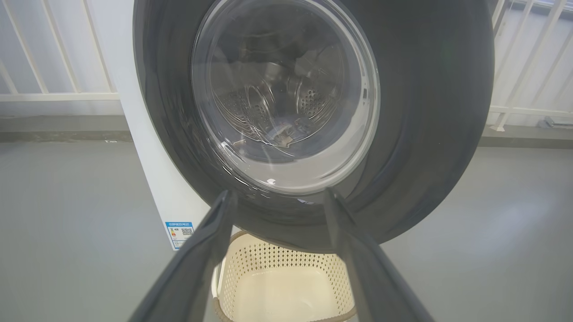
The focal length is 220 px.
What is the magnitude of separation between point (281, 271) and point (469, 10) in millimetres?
615

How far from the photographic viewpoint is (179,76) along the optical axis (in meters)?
0.370

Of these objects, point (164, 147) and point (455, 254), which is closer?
point (164, 147)

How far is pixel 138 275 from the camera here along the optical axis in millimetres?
553

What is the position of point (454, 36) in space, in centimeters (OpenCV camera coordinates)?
(14.1, -10.2, 17.7)

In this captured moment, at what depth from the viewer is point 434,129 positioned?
0.217 m

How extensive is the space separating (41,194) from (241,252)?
2.789 ft

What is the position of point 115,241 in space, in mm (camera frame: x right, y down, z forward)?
(-511, 252, 638)

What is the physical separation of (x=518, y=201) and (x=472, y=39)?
112.5cm

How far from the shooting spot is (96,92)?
1.097m

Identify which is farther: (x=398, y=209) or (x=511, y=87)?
(x=511, y=87)

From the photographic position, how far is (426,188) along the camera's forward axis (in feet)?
0.807

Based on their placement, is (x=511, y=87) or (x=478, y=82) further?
(x=511, y=87)

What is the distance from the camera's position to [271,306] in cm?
50.8

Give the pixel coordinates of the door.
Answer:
(286, 112)

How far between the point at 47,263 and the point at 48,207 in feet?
0.891

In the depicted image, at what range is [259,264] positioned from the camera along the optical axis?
0.568 m

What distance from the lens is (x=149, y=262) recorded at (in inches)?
23.08
